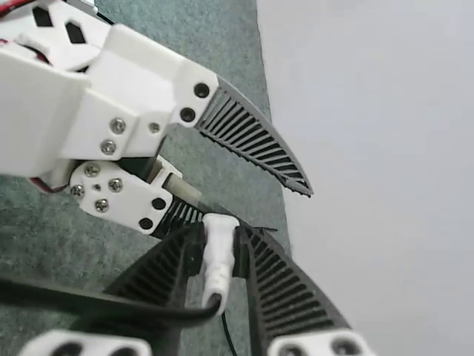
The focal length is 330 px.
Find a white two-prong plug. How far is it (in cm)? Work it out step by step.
Position in the image: (216, 266)
Endpoints: (203, 264), (234, 264)
Apparent size = 234 - 203 = 31 px
Physical size ≈ 1.1 cm
Depth = focal length × physical size / apparent size = 330 × 1.1 / 31 = 11.7 cm
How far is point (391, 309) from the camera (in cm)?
46.6
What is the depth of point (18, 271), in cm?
27.5
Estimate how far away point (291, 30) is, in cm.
63.0
